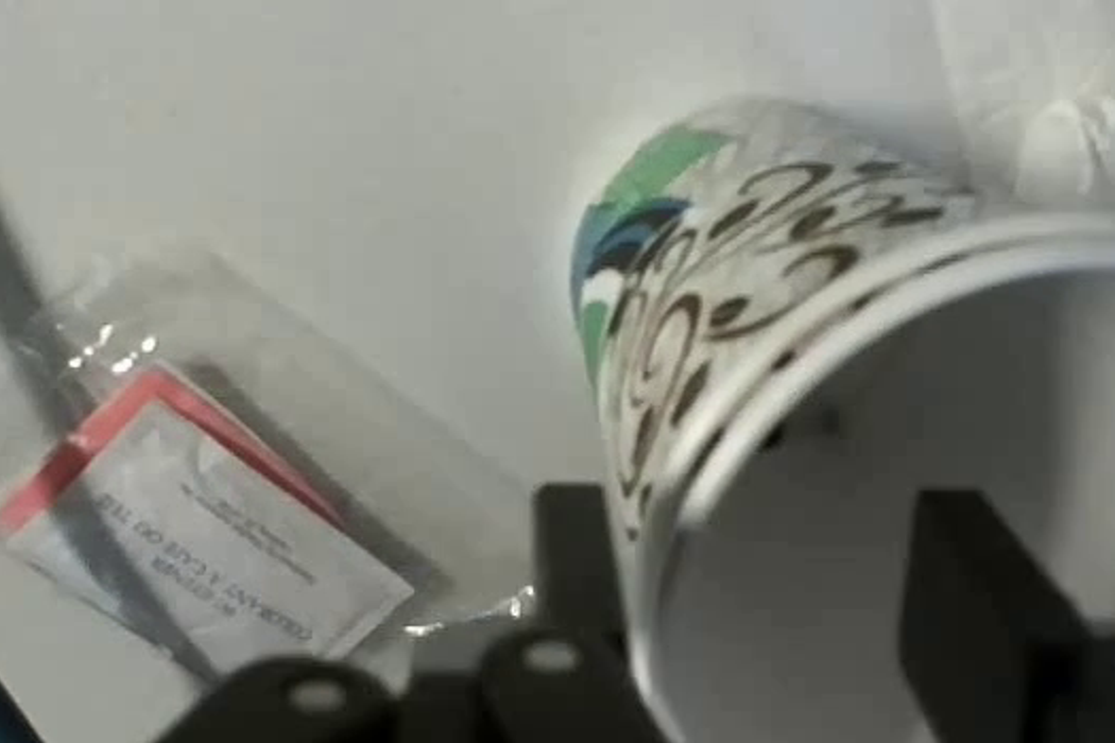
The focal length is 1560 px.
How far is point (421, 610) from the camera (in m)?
0.31
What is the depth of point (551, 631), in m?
0.13
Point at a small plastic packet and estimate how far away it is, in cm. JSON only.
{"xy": [185, 461], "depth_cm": 28.2}
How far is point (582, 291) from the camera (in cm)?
26.0
